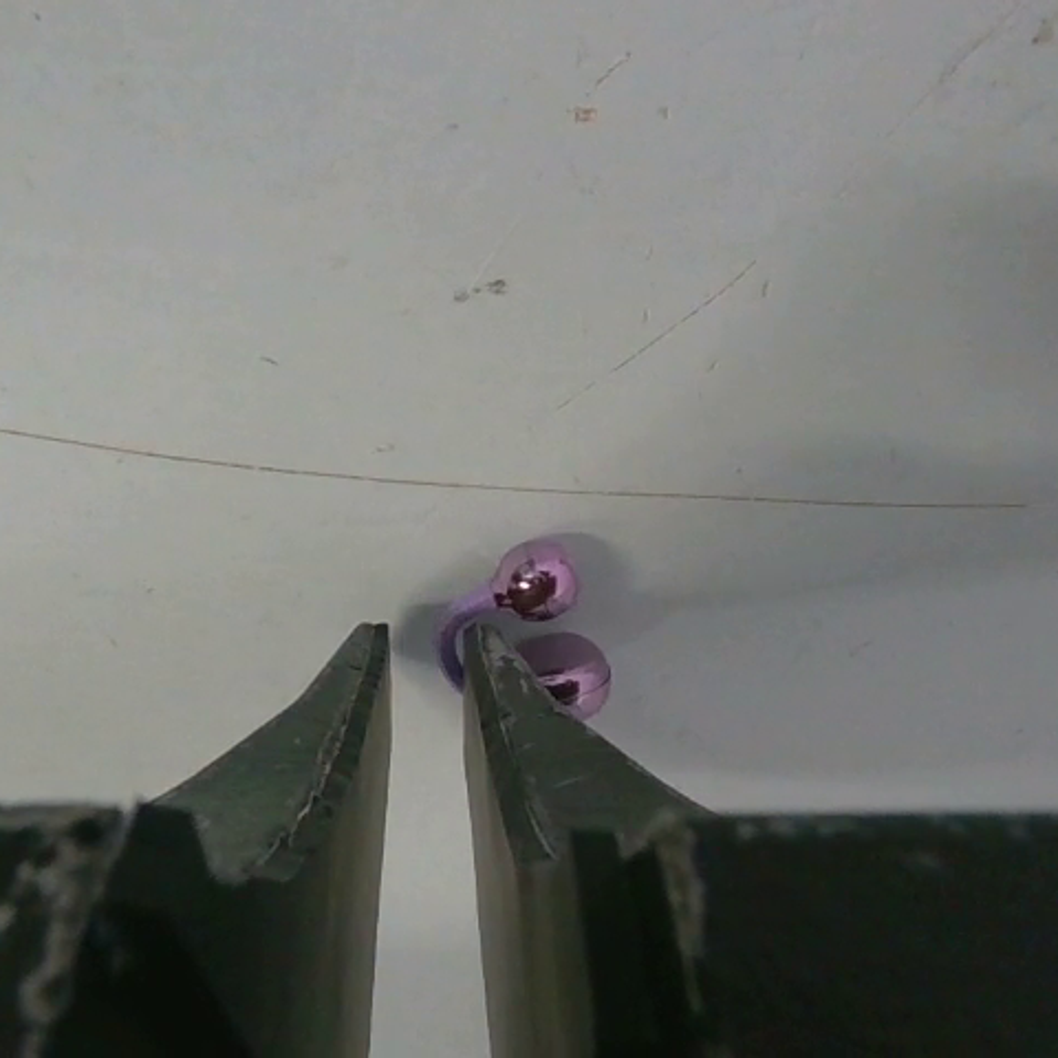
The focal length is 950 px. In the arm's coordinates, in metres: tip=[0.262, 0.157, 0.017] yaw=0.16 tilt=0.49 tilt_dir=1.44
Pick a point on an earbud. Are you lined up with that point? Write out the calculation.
Earbud: at (527, 589)
Where the gripper would land: (420, 622)
Error right in the picture ≈ 0.016 m
Error up in the picture ≈ 0.006 m
Picture right, in the arm's axes = (cos(yaw), sin(yaw)) = (cos(0.16), sin(0.16)) = (0.987, 0.159)
Picture up, in the arm's axes = (-sin(yaw), cos(yaw)) = (-0.159, 0.987)
Move = error right · picture right + error up · picture up = 0.016 · (0.987, 0.159) + 0.006 · (-0.159, 0.987) = (0.015, 0.008) m
Goal = tip + move = (0.262, 0.157) + (0.015, 0.008) = (0.277, 0.165) m
Length of the move = √(0.015² + 0.008²) = 0.017 m
Lined up (within 0.02 m)? 0.017 < 0.02, so yes
